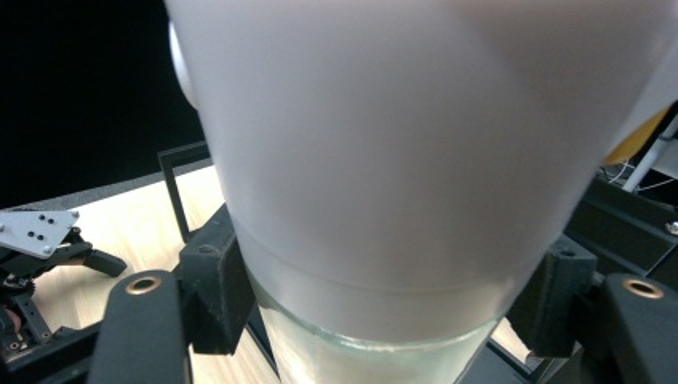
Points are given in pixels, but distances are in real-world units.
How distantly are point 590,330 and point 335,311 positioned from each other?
0.052 meters

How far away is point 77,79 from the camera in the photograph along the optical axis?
1051 millimetres

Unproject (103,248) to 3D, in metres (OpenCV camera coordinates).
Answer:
(-0.292, 0.071, 0.429)

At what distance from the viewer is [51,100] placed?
1.044 m

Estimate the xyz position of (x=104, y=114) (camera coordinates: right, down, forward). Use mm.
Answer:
(-780, -258, 1152)

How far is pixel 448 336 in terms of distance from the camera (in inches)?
2.62

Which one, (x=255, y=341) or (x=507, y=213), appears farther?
(x=255, y=341)

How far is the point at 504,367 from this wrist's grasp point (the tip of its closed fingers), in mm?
314

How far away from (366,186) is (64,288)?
0.462 meters

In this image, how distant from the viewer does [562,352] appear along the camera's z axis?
3.07 inches

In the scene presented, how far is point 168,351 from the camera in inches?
2.06

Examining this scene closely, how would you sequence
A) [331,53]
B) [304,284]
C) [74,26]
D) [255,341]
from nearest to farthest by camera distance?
[331,53] < [304,284] < [255,341] < [74,26]

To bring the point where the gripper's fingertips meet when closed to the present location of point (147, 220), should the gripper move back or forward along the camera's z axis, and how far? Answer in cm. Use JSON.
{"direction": "forward", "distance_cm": 36.2}

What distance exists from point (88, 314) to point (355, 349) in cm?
39.9

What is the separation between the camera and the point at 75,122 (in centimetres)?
111.6

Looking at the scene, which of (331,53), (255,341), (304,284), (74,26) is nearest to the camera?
(331,53)

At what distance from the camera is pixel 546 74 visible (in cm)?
3.5

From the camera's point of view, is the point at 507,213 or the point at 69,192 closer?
the point at 507,213

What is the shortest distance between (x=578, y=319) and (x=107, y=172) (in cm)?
150.5

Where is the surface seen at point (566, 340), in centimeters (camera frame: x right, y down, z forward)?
(5.1, 3.3, 7.7)

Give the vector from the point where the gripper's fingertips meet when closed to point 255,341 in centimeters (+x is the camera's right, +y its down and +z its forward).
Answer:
(-9.5, 14.9, 24.6)

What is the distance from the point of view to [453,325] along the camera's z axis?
0.211ft

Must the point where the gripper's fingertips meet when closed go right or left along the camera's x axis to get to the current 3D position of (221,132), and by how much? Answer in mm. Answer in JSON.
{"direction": "left", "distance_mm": 26}

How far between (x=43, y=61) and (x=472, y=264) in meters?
1.323

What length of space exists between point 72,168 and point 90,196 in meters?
0.143

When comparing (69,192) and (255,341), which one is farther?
(69,192)

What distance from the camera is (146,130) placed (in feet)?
4.142
